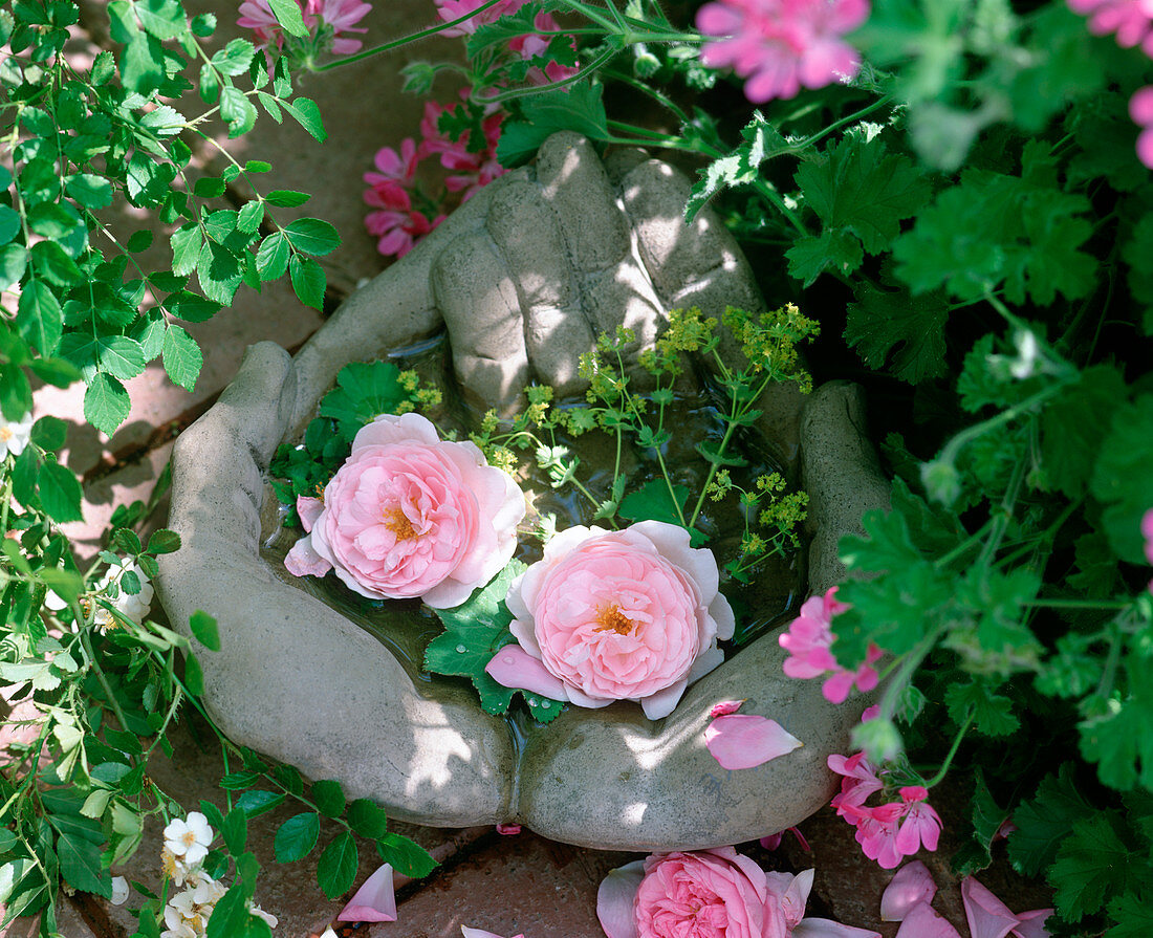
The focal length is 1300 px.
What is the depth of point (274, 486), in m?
0.590
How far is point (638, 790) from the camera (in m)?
0.510
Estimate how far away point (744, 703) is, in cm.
51.0
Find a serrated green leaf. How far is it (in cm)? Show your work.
Position in the image: (864, 189)
Edges: (798, 169), (922, 205)
Span in the image = sqrt((922 - 798)^2 + (205 - 169)^2) = 129 px
Actual span ≈ 5.1 cm
Depth = focal length * actual span / span in the image = 1300 * 5.1 / 129 = 51.4 cm
